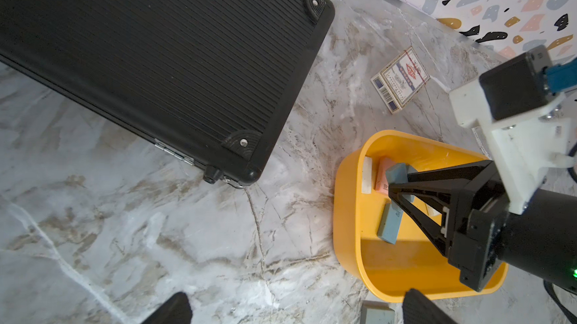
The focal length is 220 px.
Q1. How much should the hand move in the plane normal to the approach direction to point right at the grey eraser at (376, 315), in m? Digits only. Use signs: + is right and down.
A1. (0.096, 0.175)

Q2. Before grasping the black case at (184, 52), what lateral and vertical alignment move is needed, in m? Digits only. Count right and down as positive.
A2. (-0.088, -0.089)

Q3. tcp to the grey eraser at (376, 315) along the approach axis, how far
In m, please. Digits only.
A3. 0.106

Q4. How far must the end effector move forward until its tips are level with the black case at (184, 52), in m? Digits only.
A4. 0.134

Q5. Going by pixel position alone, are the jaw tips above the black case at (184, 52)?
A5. no

